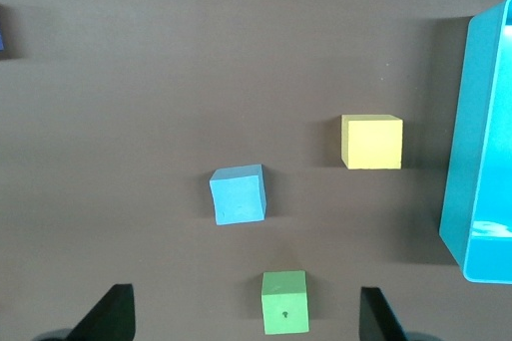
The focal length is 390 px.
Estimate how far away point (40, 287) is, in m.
0.577
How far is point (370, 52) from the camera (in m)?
0.494
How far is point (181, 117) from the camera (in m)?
0.518
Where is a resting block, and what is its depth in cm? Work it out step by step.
Pixel: (285, 307)
Edge pixels: (282, 271), (286, 333)
Apparent size = √((286 - 282)² + (333 - 271)²) = 62 px
True size ≈ 8.1 cm
Depth = focal length · true size / apparent size = 390 · 8.1 / 62 = 51.0 cm
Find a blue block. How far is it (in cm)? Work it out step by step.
Pixel: (237, 185)
Edge pixels: (235, 167), (241, 223)
Apparent size = √((241 - 235)² + (223 - 167)²) = 56 px
True size ≈ 7.3 cm
Depth = focal length · true size / apparent size = 390 · 7.3 / 56 = 50.8 cm
